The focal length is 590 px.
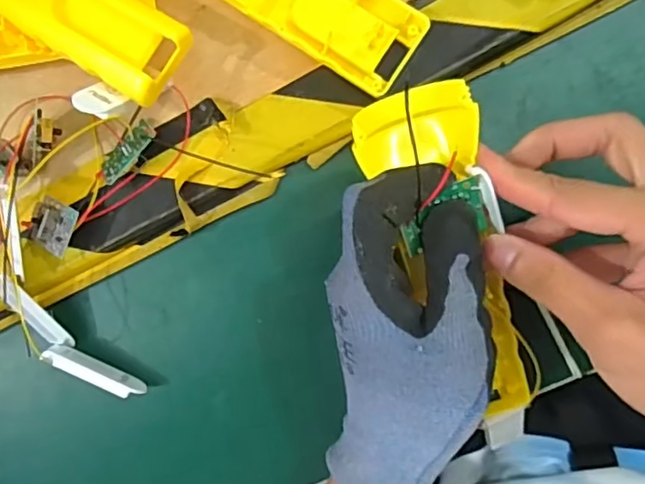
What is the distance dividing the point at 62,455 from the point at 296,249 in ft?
0.60

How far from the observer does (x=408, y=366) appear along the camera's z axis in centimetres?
24.6

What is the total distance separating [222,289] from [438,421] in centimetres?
13.4

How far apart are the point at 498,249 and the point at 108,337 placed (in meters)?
0.21

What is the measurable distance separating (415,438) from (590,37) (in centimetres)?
21.4

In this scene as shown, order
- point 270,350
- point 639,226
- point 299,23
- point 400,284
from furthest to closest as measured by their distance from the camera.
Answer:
point 270,350 → point 299,23 → point 400,284 → point 639,226

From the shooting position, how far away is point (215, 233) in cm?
32.1

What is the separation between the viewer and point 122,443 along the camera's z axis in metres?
0.33

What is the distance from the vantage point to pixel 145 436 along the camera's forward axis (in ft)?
1.07

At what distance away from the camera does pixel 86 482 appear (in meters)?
0.33

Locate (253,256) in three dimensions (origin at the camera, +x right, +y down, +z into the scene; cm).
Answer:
(-3.9, 0.8, 32.3)

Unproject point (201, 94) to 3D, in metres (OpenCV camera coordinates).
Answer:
(-0.064, -0.077, 0.306)

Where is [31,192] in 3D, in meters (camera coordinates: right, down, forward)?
(-0.163, -0.028, 0.313)

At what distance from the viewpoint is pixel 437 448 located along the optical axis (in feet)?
0.84

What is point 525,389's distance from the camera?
12.05 inches

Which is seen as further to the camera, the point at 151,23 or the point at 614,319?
the point at 151,23

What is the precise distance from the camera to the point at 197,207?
310 mm

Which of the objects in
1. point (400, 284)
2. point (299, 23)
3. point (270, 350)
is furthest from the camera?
point (270, 350)

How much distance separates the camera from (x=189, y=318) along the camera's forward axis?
0.32 m

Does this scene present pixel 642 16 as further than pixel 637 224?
Yes

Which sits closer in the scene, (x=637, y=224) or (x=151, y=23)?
(x=637, y=224)

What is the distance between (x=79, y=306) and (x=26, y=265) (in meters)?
0.04

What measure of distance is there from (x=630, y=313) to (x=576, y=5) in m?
0.16
